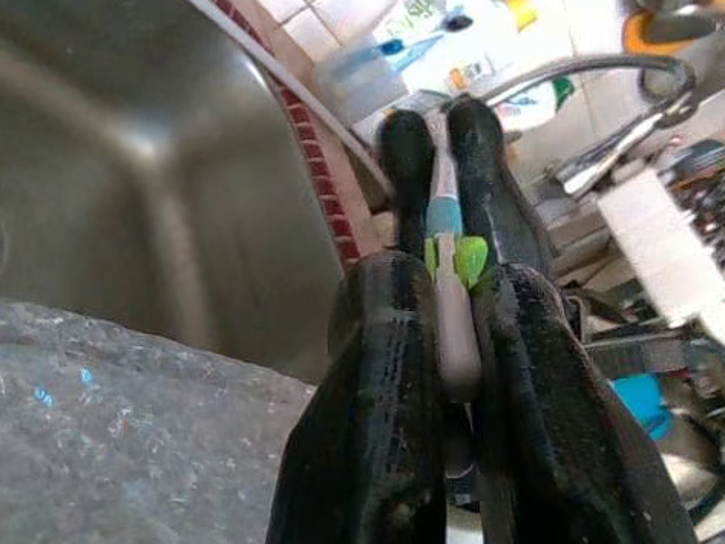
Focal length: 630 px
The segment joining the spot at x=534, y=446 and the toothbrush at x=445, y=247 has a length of 56 mm.
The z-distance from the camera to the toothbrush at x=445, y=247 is 112 mm.
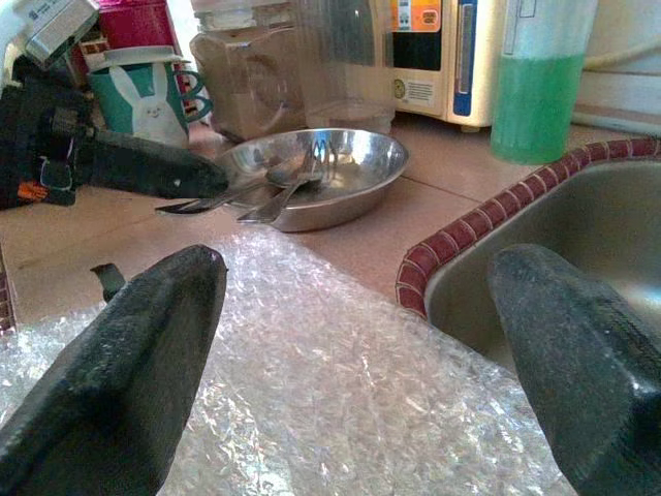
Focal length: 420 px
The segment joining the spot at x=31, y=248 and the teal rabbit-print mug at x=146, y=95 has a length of 179 mm.
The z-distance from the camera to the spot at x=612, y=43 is 426 mm.
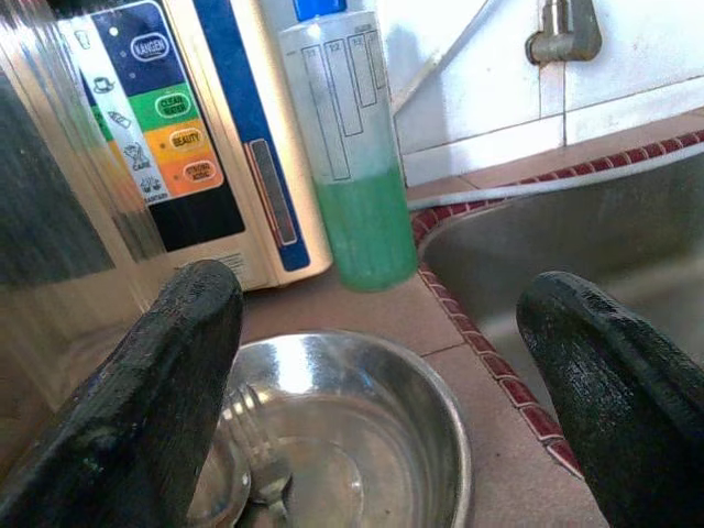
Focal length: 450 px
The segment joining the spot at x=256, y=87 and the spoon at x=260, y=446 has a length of 194 mm.
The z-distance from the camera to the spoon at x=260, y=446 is 206 mm.
